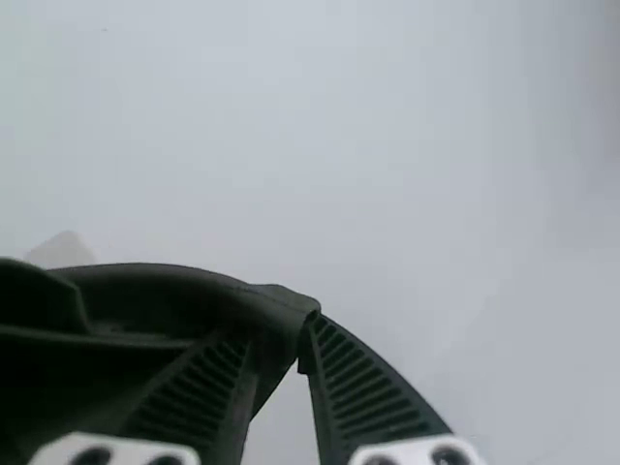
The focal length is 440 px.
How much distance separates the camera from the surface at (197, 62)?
14.9 inches
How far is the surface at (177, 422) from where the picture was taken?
3.3 inches
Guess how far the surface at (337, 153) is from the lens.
16.1 inches
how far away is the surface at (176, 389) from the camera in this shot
3.5 inches
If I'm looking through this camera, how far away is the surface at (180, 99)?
14.7 inches
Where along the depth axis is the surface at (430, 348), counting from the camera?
16.7 inches
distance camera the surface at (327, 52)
16.2 inches
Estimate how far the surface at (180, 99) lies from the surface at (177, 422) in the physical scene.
13.4 inches
